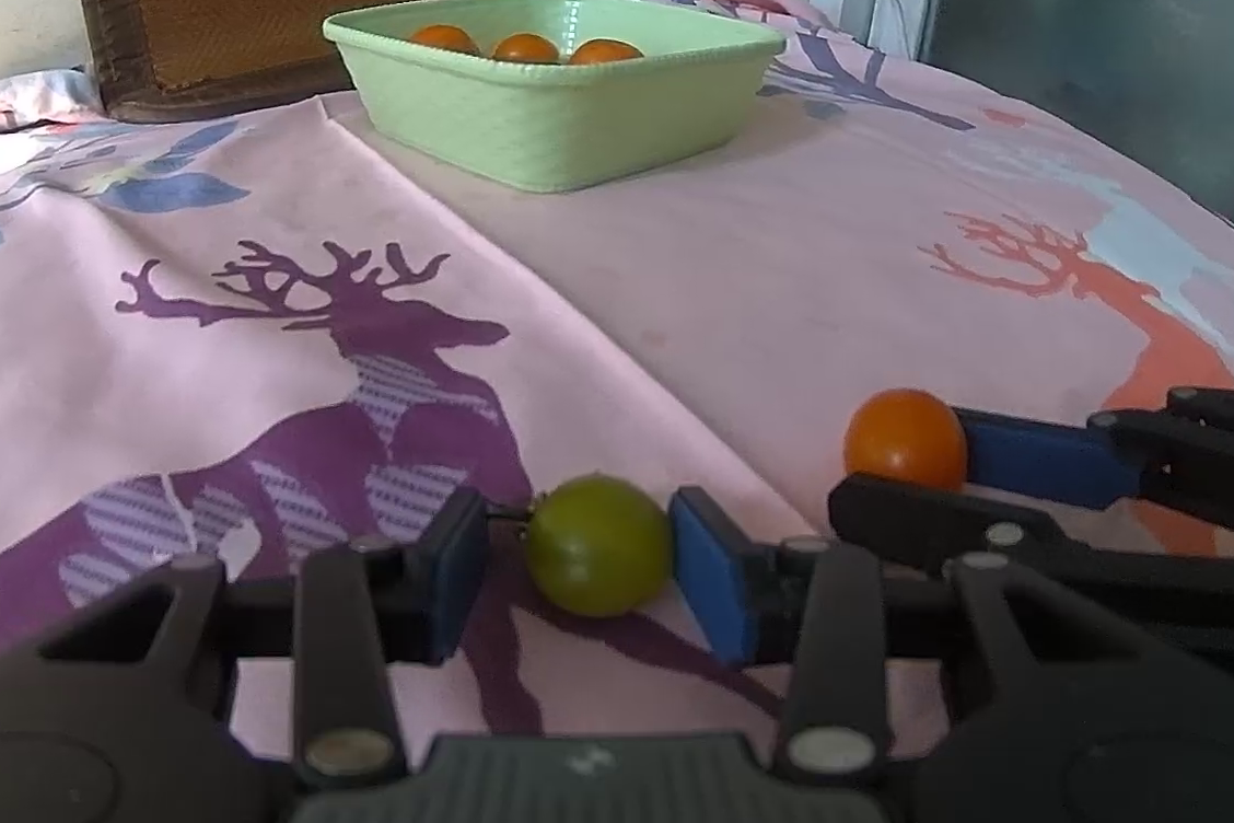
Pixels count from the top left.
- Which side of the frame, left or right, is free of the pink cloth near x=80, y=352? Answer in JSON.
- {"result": "right"}
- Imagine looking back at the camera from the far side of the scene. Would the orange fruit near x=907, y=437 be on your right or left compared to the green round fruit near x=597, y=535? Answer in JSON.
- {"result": "left"}
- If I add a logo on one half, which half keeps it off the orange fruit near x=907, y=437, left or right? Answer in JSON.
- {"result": "left"}
